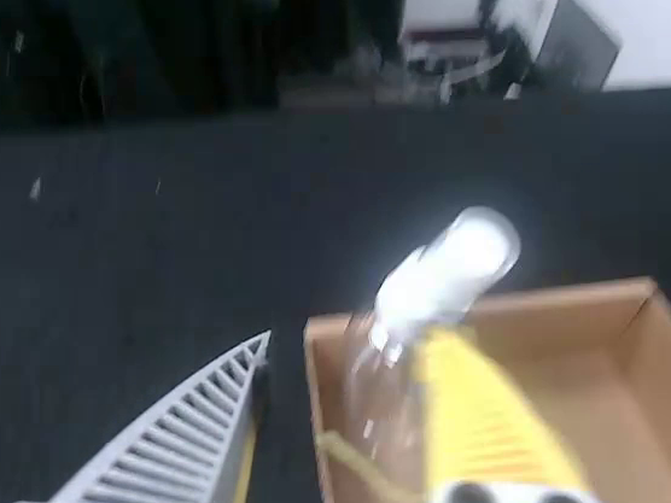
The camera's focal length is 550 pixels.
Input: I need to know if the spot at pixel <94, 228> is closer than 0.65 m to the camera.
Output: yes
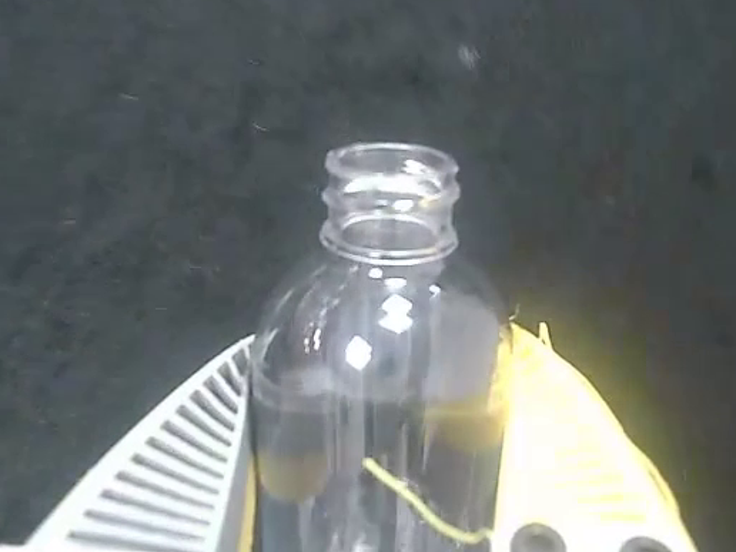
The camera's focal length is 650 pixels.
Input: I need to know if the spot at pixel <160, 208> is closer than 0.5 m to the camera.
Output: yes
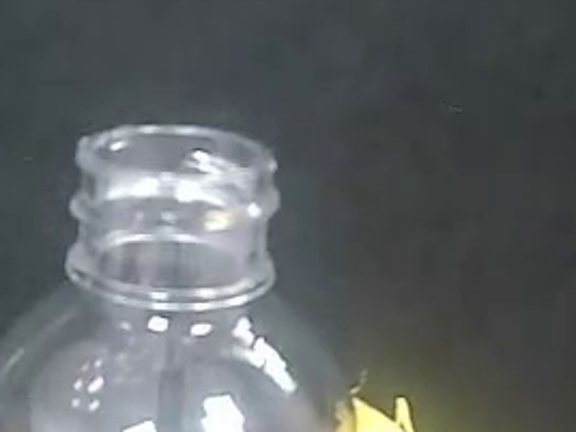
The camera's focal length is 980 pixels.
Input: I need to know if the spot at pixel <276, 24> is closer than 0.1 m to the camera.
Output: no
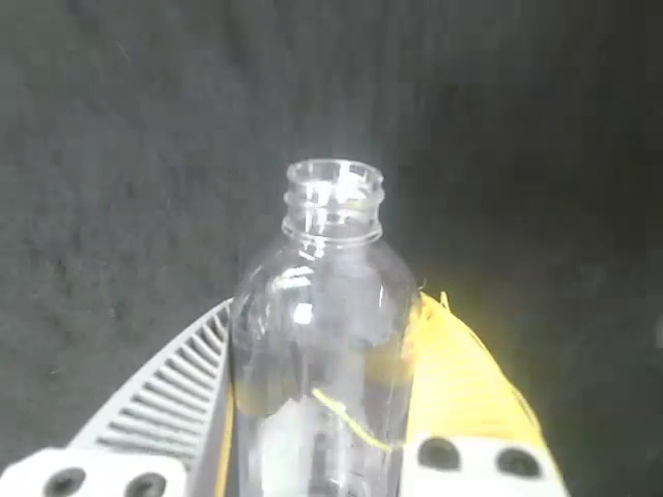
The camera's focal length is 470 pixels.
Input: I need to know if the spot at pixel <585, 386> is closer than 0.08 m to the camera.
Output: no
